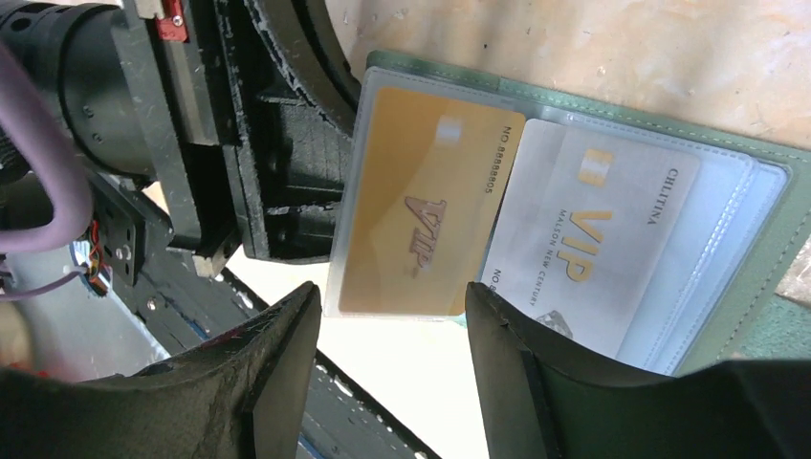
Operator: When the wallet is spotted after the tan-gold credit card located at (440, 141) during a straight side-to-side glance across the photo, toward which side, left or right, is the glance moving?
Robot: right
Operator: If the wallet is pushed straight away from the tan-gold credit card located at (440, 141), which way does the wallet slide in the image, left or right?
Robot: right
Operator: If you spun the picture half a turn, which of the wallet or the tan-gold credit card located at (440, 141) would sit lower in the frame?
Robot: the tan-gold credit card
